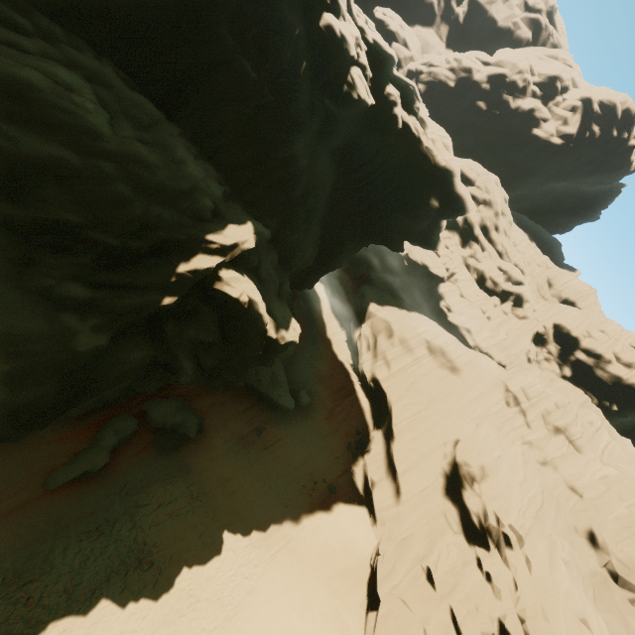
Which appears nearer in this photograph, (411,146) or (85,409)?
(85,409)

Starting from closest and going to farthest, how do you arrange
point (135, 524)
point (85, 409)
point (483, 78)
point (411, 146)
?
point (85, 409) < point (135, 524) < point (411, 146) < point (483, 78)

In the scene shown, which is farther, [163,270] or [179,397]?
[179,397]

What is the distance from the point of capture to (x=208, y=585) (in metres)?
16.3

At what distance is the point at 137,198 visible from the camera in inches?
436

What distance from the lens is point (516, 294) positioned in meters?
40.3

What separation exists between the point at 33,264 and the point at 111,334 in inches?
115

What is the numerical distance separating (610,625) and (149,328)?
2757 centimetres

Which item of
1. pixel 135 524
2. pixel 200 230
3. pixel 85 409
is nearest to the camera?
pixel 200 230

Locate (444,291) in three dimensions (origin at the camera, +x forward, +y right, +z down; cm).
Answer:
(3834, 1528, -318)

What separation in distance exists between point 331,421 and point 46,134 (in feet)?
84.0

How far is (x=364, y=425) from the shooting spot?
29.2 meters

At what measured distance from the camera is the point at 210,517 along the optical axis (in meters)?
18.5

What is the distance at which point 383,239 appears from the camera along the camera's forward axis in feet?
81.9

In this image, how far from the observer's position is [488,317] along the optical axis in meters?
39.3

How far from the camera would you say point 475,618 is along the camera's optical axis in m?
17.4

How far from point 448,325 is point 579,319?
1726cm

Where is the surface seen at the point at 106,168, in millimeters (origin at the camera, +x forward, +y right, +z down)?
(10594, -7035, -4982)

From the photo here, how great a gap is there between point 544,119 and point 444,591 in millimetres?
69560

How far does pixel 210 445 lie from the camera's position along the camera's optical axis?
66.4ft

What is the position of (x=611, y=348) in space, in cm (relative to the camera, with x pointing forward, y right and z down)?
(3800, 3521, 374)

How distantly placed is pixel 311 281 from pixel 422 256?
721 inches

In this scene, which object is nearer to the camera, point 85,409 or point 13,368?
point 13,368
